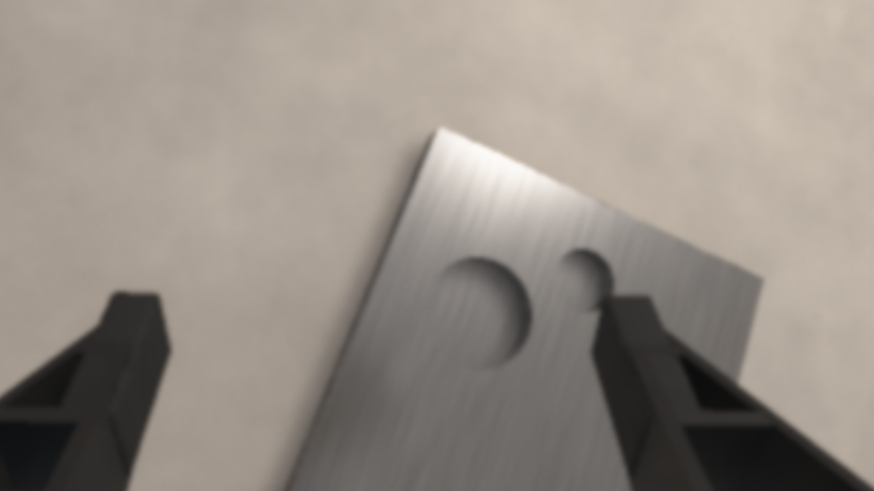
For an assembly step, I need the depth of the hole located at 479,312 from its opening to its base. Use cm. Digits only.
1.1
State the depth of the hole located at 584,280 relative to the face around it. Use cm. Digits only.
0.9
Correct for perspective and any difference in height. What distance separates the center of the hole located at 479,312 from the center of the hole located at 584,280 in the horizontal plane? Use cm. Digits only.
4.0
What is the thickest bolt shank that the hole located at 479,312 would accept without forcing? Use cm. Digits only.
3.8
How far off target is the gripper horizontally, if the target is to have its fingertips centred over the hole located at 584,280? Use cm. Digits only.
9.8
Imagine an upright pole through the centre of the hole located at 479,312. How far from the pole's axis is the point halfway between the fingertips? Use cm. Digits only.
5.8
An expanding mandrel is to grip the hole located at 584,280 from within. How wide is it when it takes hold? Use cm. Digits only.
2.3
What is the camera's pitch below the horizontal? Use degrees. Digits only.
73
